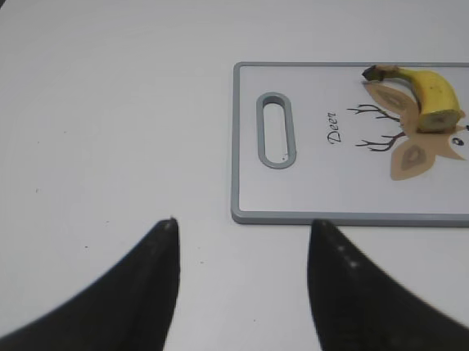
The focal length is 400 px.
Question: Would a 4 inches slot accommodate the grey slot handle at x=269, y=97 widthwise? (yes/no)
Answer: yes

